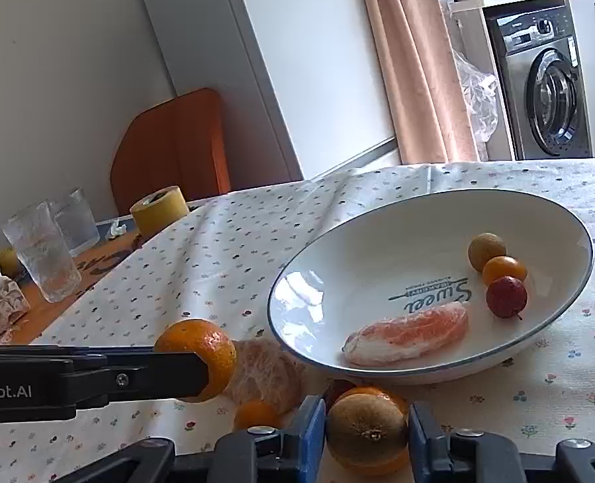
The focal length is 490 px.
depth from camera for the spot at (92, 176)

About 1414 mm from the camera.

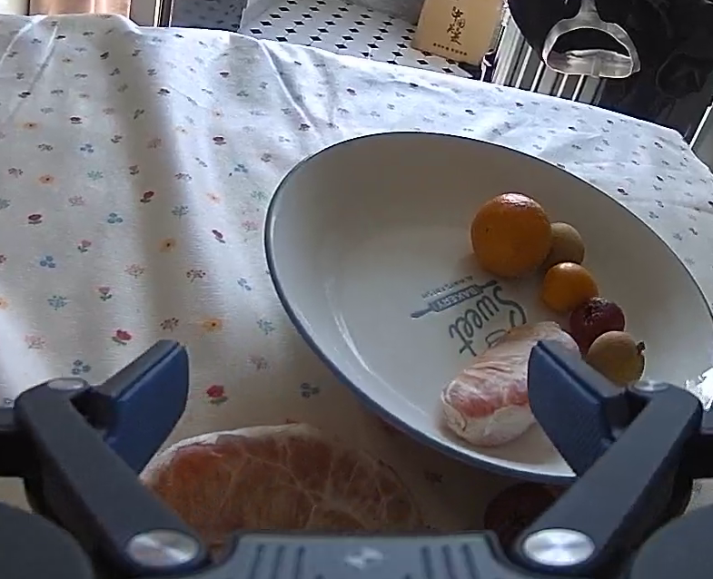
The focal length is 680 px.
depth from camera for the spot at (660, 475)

About 78 mm from the camera.

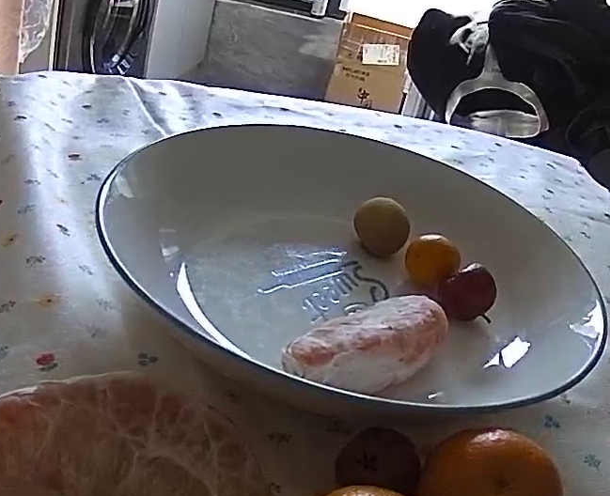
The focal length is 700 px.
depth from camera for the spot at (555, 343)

About 261 mm from the camera.

